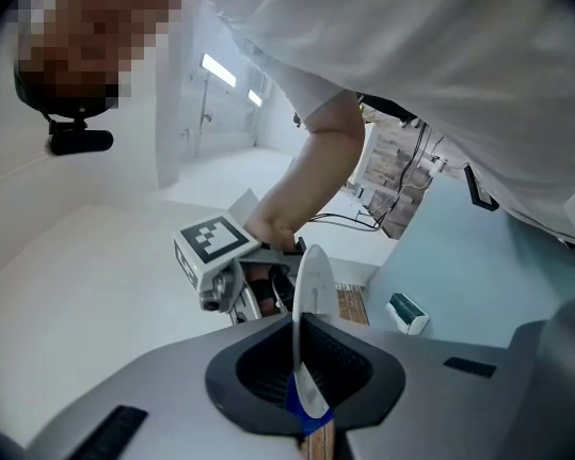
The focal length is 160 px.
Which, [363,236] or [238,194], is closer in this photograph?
[238,194]

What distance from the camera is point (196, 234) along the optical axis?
5.98 inches

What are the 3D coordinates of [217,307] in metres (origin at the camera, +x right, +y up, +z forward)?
(-0.079, -0.086, 0.163)

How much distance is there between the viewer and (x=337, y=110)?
213 millimetres

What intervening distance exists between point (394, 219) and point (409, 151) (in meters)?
0.91

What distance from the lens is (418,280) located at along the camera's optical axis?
20.33 inches

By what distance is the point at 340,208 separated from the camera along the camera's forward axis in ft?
5.46

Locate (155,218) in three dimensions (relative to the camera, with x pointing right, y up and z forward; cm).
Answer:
(-77.8, 7.3, 81.1)

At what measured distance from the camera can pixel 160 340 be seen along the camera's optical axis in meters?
0.40

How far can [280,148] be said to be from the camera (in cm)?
487.4

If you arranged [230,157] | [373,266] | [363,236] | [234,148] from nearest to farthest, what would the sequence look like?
[373,266] → [363,236] → [230,157] → [234,148]

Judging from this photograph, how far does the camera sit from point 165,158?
0.85m

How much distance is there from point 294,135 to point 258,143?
1.18 m

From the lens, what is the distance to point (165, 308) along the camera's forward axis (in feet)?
1.63

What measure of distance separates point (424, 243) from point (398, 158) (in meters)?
1.90

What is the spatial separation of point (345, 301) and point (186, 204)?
1026mm

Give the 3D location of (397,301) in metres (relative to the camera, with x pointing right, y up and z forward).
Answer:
(0.428, -0.281, 0.522)

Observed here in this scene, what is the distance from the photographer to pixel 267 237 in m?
0.19

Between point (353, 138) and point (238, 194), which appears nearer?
point (353, 138)

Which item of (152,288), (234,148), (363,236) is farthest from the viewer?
(234,148)

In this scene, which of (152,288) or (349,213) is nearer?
(152,288)

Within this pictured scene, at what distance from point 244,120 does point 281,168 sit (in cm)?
248.0

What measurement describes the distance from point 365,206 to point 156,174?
255.7 cm
